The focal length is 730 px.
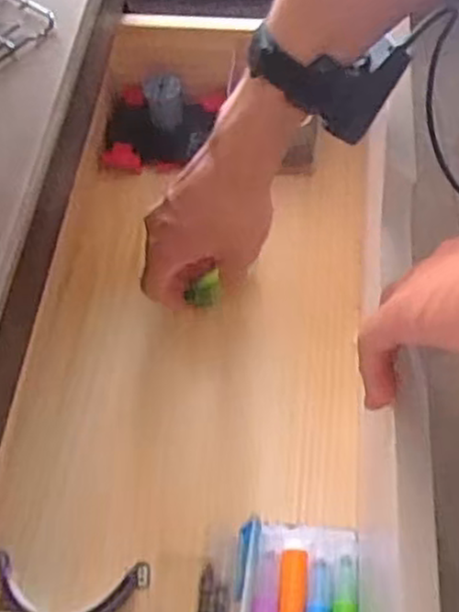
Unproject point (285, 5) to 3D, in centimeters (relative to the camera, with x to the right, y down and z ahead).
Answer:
(3.0, -16.6, 38.5)

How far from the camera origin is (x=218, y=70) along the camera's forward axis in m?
0.643

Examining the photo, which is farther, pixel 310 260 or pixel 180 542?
pixel 310 260

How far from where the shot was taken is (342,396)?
0.612 metres

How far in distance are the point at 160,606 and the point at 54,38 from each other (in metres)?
0.354

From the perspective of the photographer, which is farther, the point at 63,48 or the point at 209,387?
the point at 209,387

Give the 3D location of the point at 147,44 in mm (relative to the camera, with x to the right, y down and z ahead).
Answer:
(-74, -234, 638)

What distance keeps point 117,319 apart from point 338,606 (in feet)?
0.852

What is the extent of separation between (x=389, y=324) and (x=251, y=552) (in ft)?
0.767

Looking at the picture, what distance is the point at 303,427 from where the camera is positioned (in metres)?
0.601

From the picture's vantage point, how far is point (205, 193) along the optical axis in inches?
18.64

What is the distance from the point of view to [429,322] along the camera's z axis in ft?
0.922

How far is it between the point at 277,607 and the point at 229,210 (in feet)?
0.803

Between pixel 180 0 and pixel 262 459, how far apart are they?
0.769m

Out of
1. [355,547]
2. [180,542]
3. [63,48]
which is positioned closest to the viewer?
[63,48]

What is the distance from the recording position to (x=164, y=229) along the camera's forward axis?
496 mm

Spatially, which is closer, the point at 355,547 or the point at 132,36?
the point at 355,547

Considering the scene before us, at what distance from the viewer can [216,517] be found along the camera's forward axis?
558 millimetres

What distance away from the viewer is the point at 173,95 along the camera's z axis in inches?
24.87

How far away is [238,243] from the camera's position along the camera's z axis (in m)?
0.502

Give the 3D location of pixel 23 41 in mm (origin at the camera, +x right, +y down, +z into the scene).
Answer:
(-124, -160, 437)

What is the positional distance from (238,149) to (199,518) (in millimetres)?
270

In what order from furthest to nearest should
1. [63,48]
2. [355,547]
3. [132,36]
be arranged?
[132,36] > [355,547] > [63,48]
